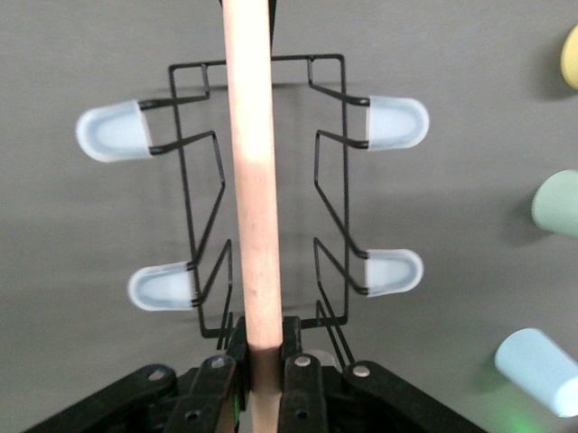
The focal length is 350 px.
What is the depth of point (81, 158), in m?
0.320
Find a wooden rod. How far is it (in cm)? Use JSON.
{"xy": [246, 17], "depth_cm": 10.4}
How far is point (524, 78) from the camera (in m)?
0.370
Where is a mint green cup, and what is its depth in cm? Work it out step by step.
Position in the image: (554, 205)
Endpoints: (554, 174), (554, 232)
Apparent span = 232 - 174 = 58 px
Actual span: about 6.8 cm
Depth = focal length * actual span / apparent span = 350 * 6.8 / 58 = 41.0 cm
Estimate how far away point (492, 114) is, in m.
0.375
